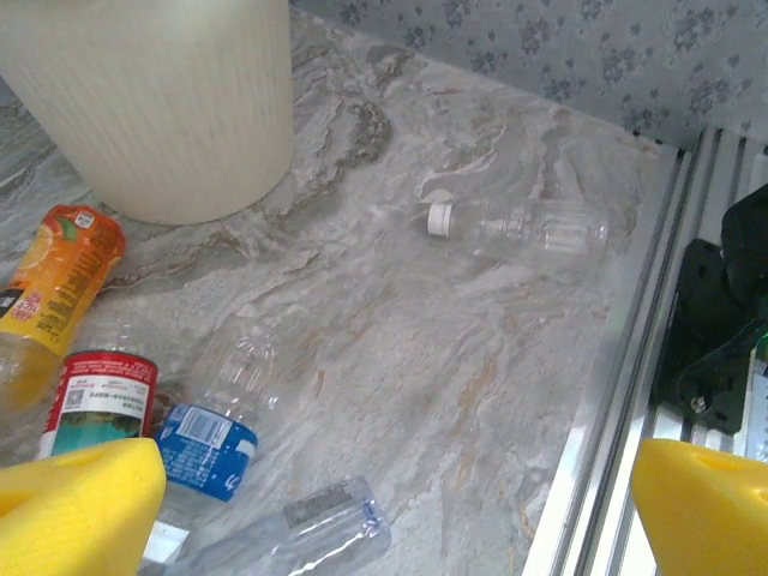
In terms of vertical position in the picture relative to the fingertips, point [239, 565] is further down.
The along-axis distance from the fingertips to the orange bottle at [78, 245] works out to 28.3cm.
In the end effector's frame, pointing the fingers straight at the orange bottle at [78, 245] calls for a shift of 25.6cm left and 5.9cm down.
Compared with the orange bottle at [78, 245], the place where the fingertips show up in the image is lower.
